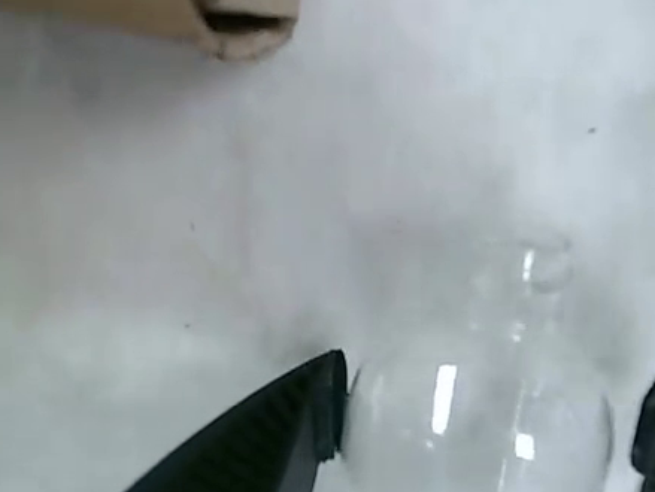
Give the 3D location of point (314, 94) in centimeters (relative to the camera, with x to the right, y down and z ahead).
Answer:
(-0.2, -2.6, 11.7)

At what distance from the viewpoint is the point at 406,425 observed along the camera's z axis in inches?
4.93

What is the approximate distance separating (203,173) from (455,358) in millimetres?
57

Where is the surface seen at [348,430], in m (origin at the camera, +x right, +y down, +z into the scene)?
(0.004, 0.035, 0.127)

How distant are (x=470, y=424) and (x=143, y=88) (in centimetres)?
8.4

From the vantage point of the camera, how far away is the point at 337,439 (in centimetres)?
12.5

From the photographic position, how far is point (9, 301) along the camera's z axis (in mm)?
134

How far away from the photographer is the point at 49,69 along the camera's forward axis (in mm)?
120

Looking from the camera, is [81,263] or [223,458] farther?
[81,263]

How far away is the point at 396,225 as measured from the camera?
12.2 centimetres

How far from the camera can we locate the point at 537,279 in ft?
0.402

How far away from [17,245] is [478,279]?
8.6 centimetres

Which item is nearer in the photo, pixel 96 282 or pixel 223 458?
pixel 223 458

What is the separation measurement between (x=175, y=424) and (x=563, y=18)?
106 mm

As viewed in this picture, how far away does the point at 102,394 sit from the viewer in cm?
13.9

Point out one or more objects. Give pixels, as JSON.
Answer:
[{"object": "uncapped clear bottle", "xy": [472, 449]}]

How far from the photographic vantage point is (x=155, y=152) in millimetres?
123
